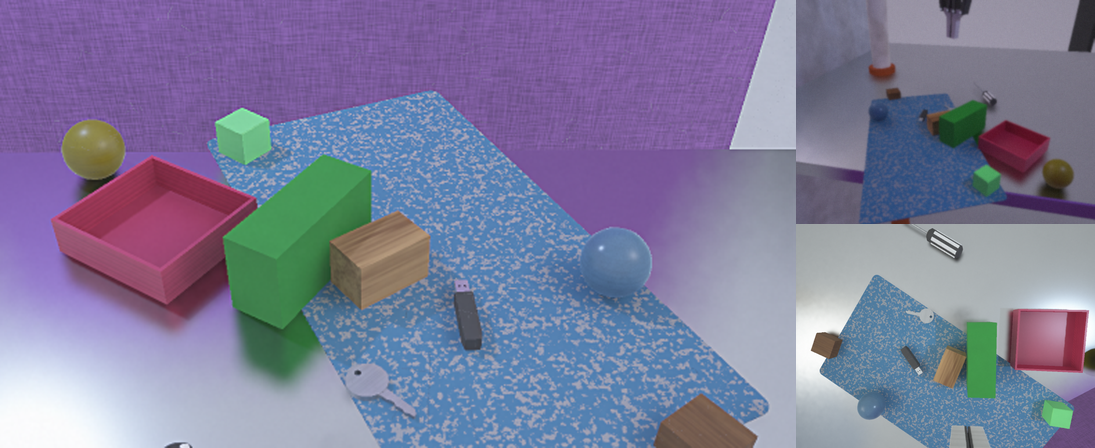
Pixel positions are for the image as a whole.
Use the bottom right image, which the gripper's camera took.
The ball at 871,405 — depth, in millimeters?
Maybe 270 mm.
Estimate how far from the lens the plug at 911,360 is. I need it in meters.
I'd say 0.287 m.
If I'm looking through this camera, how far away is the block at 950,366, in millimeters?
It's roughly 260 mm from the lens.
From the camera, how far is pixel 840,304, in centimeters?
Looks like 30.0 cm.
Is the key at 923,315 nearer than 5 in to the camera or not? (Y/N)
N
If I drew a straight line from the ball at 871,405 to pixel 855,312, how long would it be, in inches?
roughly 6.0 in
